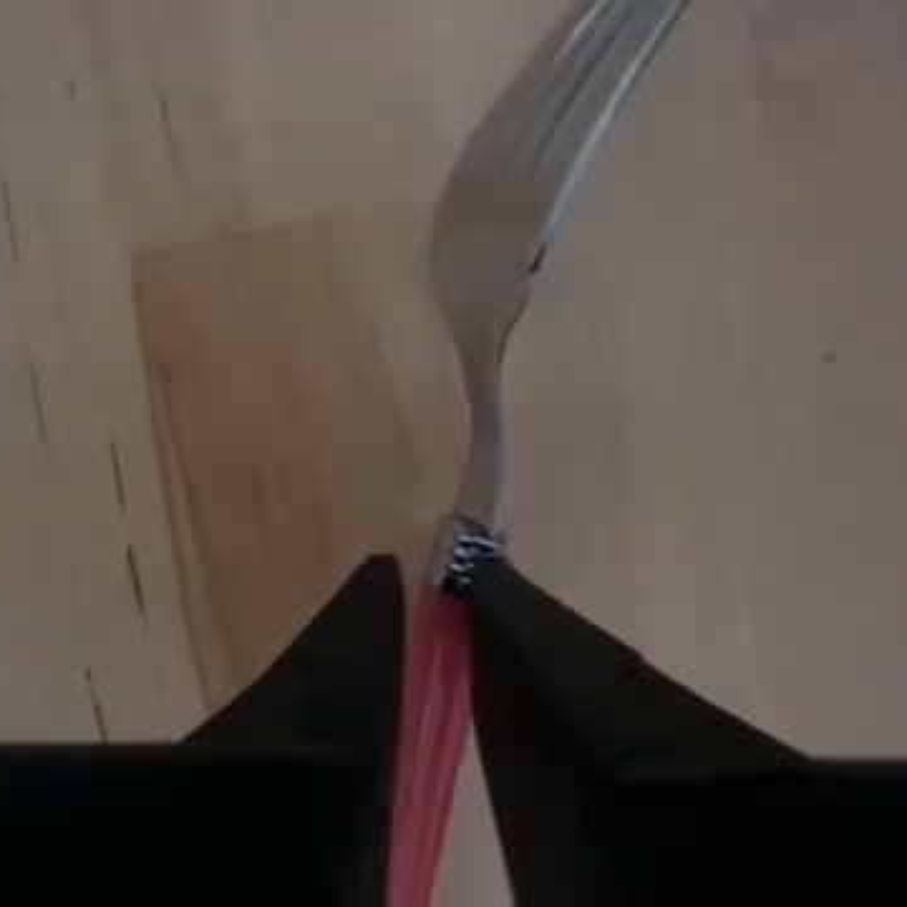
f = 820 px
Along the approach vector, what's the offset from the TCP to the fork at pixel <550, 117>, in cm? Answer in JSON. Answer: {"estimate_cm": 2.5}
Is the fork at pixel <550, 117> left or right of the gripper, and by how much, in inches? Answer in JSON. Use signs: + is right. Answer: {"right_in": 0.5}
